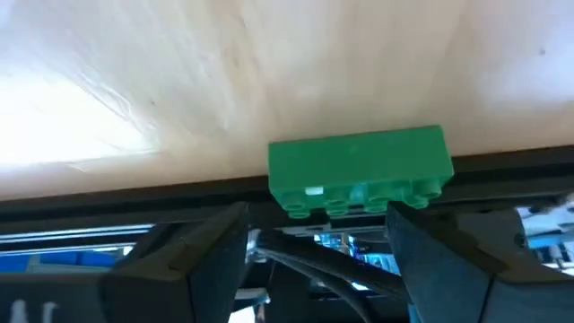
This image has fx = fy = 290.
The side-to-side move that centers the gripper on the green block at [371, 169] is 0.7 in to the right.
